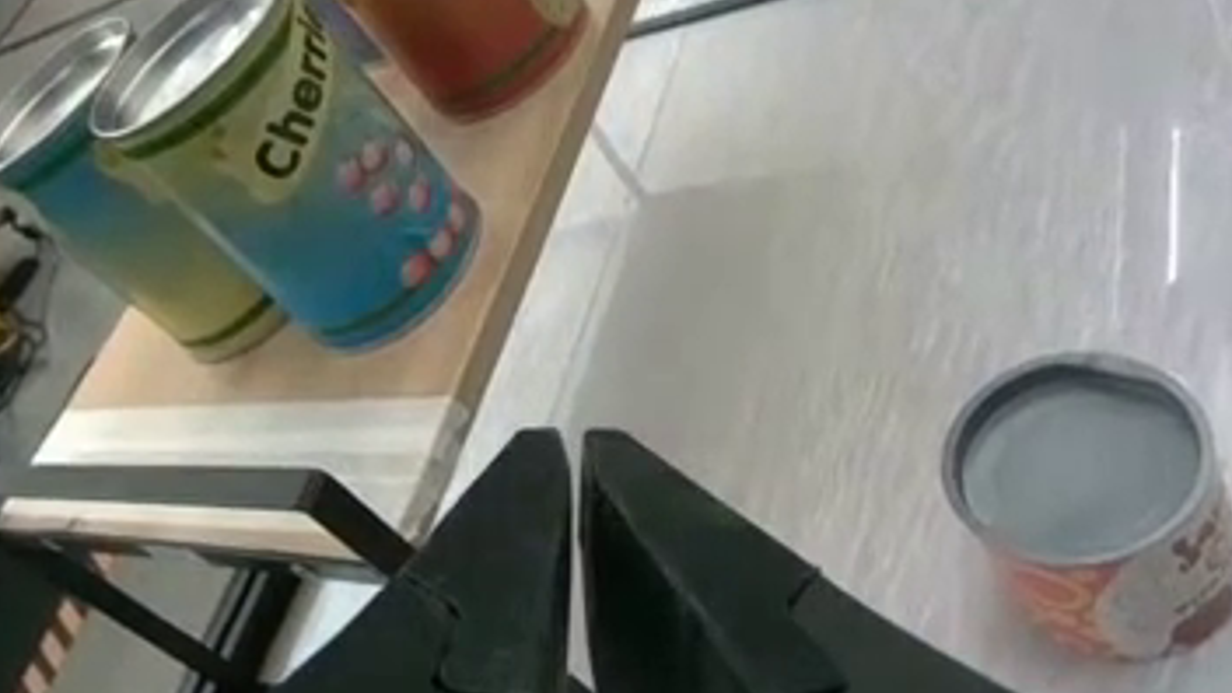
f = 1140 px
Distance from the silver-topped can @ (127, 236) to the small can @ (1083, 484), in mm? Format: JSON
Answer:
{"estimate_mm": 276}
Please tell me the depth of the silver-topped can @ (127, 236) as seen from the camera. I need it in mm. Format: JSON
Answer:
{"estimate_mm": 350}
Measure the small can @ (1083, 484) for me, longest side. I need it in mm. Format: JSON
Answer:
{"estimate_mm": 82}
